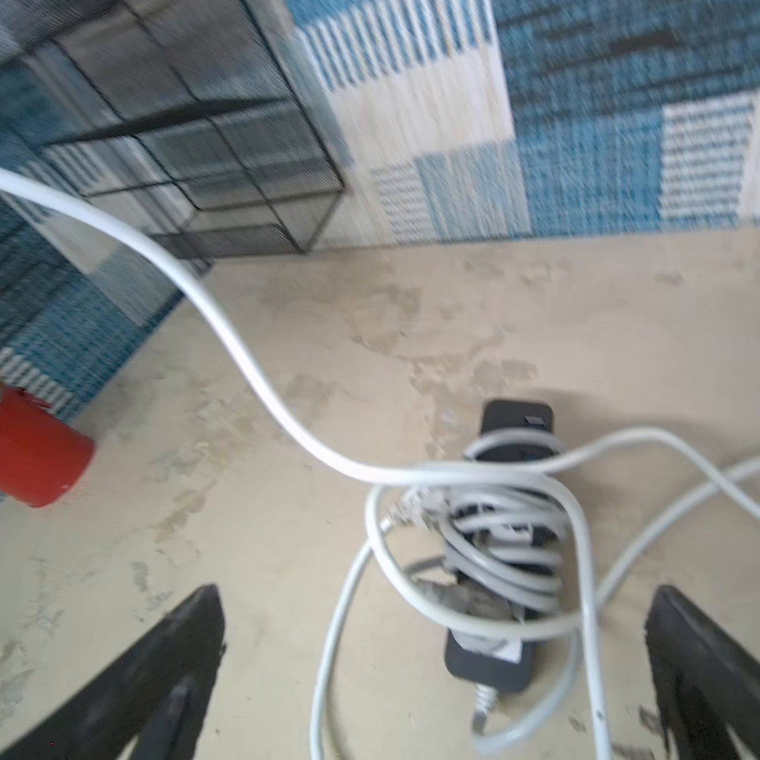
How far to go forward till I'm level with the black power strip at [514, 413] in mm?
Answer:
197 millimetres
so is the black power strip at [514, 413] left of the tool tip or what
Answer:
No
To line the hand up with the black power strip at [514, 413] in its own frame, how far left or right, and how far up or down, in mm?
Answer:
52 millimetres to the right; 74 millimetres down
